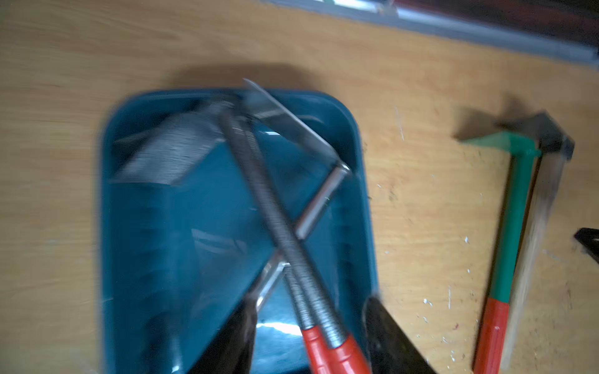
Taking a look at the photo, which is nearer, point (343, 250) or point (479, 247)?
point (343, 250)

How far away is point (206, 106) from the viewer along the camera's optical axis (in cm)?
20.0

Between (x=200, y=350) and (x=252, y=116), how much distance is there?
26.3cm

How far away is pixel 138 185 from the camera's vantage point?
0.717 feet

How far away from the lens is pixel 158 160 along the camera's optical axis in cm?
20.5

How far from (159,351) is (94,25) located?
0.362 meters

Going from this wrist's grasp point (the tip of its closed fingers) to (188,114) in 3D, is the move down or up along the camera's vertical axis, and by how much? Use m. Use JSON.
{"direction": "up", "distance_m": 0.113}

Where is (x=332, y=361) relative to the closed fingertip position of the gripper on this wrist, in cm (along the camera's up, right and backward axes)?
(-9.1, 2.4, -8.7)

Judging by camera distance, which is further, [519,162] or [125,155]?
[519,162]

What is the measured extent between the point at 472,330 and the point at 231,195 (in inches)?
16.21

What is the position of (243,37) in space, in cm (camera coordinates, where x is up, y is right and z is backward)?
(19.2, -8.4, -28.5)

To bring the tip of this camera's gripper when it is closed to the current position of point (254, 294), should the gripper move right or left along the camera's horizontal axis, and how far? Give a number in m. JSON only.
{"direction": "left", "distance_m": 0.048}

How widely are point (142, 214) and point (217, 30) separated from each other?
0.237m

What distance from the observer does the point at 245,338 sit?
78mm

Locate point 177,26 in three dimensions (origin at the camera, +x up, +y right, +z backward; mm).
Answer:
(195, -163, -269)

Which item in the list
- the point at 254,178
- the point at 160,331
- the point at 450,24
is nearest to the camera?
the point at 254,178

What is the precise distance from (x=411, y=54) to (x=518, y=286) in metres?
0.376

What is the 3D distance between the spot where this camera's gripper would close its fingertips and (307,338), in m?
0.158

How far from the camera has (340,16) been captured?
12.43 inches

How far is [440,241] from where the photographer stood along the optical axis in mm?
324

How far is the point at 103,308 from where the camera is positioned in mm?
176

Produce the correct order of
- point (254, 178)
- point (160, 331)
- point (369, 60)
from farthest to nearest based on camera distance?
point (369, 60), point (160, 331), point (254, 178)

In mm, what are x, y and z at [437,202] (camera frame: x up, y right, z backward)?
(-21, 207, -327)

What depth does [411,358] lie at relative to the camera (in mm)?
62

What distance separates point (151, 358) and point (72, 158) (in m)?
0.224

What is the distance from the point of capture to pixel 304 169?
28.3 cm

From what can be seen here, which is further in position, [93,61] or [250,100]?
[93,61]
